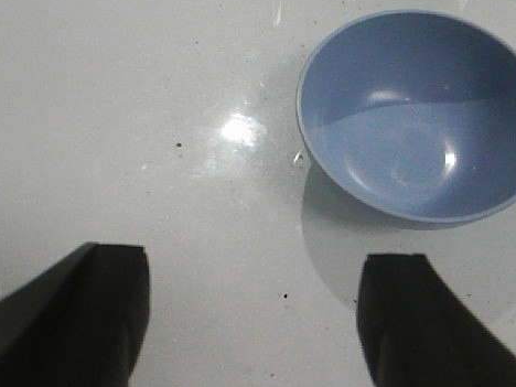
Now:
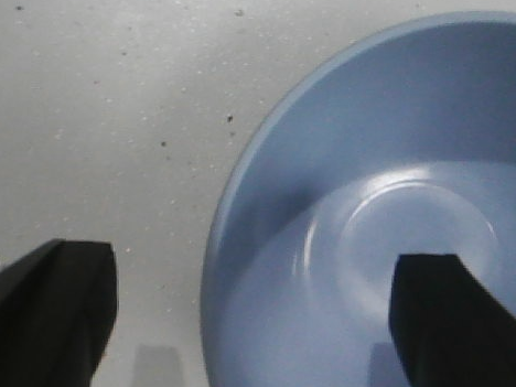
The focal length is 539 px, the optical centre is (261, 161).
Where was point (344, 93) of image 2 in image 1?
[354, 46]
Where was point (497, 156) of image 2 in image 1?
[435, 97]
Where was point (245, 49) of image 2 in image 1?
[306, 59]
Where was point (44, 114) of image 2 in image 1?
[208, 84]
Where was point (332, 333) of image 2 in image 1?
[354, 181]
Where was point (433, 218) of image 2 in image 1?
[406, 129]
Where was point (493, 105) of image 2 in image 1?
[427, 65]
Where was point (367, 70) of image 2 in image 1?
[364, 34]
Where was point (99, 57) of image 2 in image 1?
[235, 62]
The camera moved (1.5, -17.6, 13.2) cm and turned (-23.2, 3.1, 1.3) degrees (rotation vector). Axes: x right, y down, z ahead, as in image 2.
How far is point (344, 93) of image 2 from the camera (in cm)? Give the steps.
Match in image 1: (354, 46)
Lens distortion: small
With the camera's turn undone = (354, 46) rotated by (23.2, -3.1, -1.3) degrees = (333, -220)
Disparity in y = -220 - 93 = -313 px
Pixels from centre = -220 - 161 = -381 px
Depth = (focal length * move down - pixels from centre * move ahead) / disparity = (539 * (-17.6) - (-381) * 13.2) / (-313) = (-9486.4 - (-5029.2)) / (-313) = -4457.2 / (-313) = 14.2 cm
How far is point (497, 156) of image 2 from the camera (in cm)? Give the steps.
Match in image 1: (435, 97)
Lens distortion: small
With the camera's turn undone = (435, 97) rotated by (23.2, -3.1, -1.3) degrees = (421, -151)
Disparity in y = -151 - 156 = -307 px
Pixels from centre = -151 - 161 = -312 px
Depth = (focal length * move down - pixels from centre * move ahead) / disparity = (539 * (-17.6) - (-312) * 13.2) / (-307) = (-9486.4 - (-4118.4)) / (-307) = -5368 / (-307) = 17.5 cm
